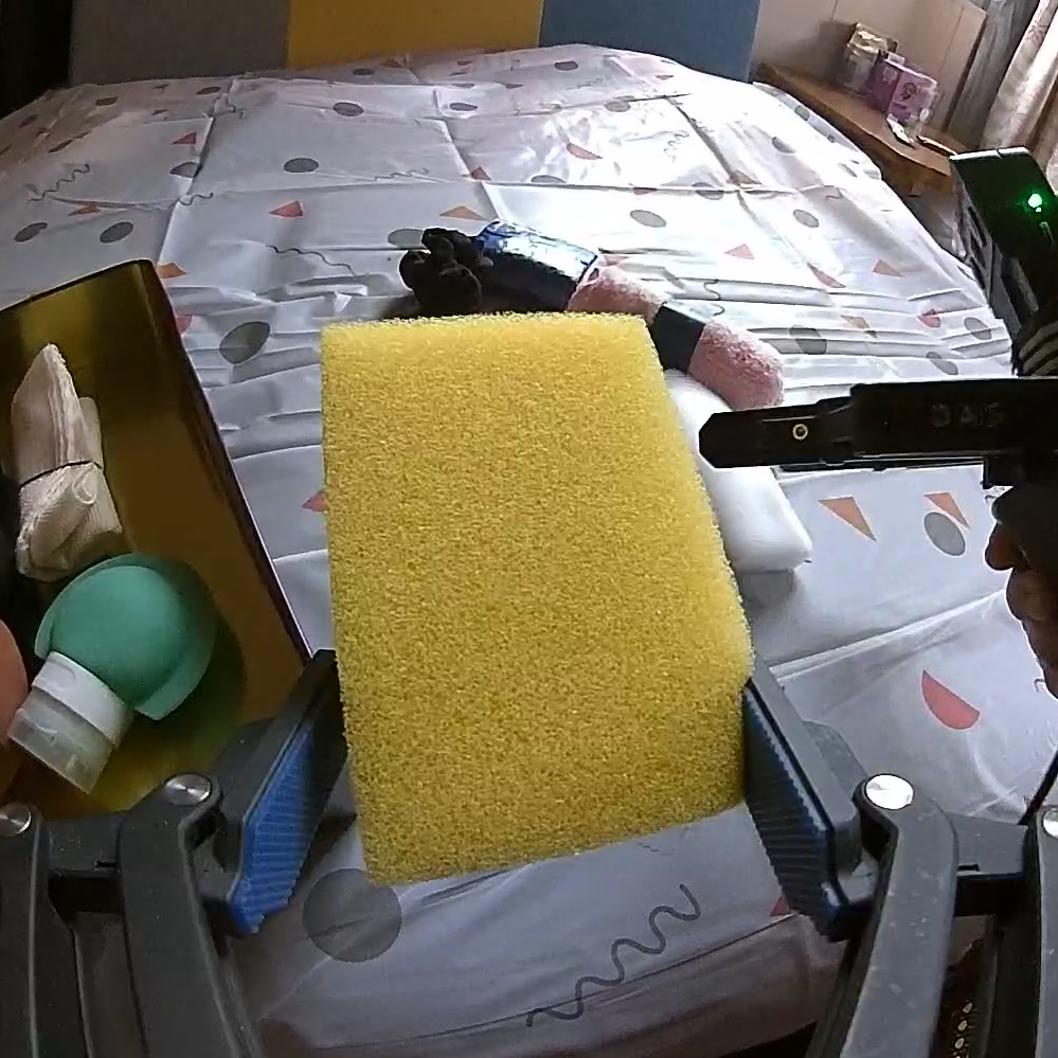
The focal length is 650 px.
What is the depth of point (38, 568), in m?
0.20
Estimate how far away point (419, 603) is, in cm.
10.0
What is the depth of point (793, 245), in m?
0.52
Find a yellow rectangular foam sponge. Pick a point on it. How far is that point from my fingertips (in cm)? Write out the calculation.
Where the fingertips would meet: pixel (534, 654), depth ≈ 13.1 cm
Yellow rectangular foam sponge: pixel (540, 631), depth ≈ 10.0 cm
Forward = object depth − fingertip depth = 10.0 − 13.1 = -3.1 cm
Right of the fingertips ≈ 0.1 cm
Down from the fingertips ≈ -1.2 cm
Total distance = √(forward² + right² + down²) = √((-3.1)² + 0.1² + (-1.2)²) = 3.3 cm
